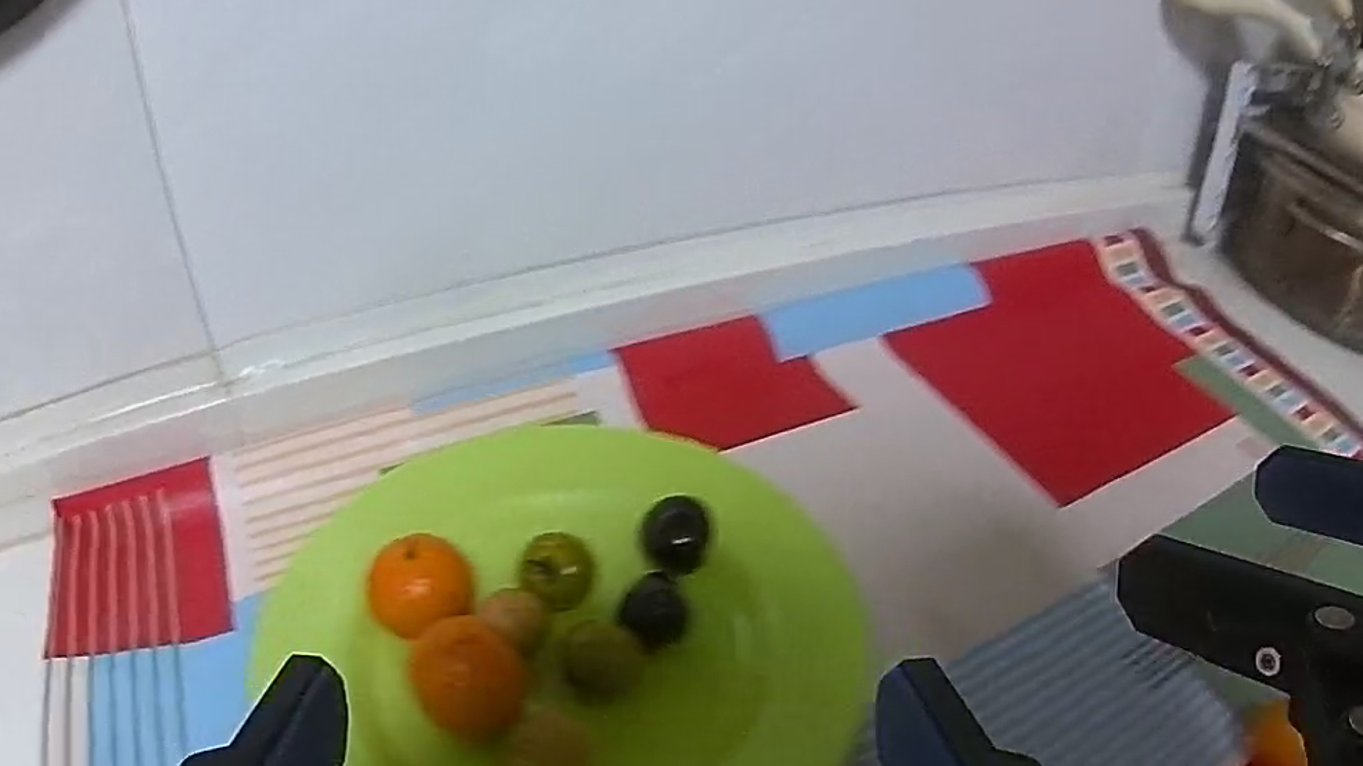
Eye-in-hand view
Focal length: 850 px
If the robot was trying to centre the round orange fruit at [470, 678], did its aim overshoot to the left?

no

Scanning the photo from its right edge to its left, does the centre come after or before the large orange at [416, 578]?

before

What sign is the round orange fruit at [470, 678]'s horizontal offset from centre if leftward counts as positive, positive or negative?

positive

